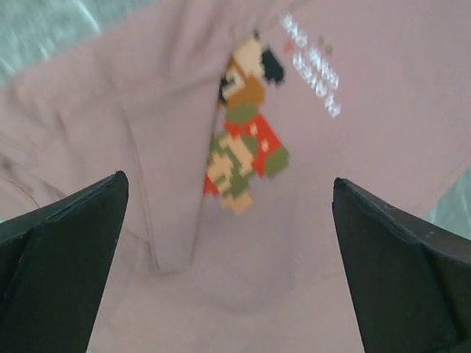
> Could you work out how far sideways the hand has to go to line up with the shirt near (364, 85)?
0.146 m to the right.
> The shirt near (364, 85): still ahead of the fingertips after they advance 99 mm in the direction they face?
Yes.
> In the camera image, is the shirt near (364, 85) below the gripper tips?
No.
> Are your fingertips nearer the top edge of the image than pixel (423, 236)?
Yes.
